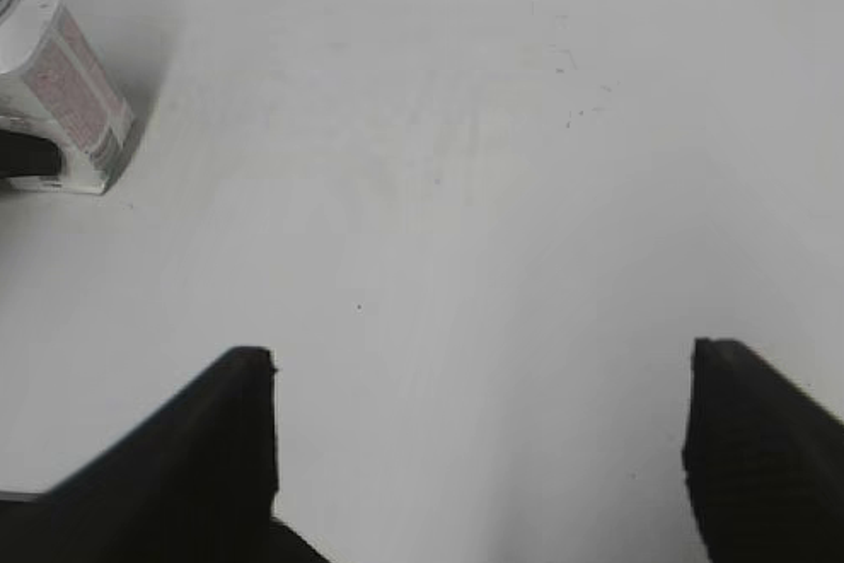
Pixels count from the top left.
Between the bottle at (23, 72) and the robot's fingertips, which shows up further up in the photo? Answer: the bottle at (23, 72)
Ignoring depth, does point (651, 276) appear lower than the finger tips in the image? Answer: no
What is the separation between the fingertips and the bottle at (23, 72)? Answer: 13.4 in
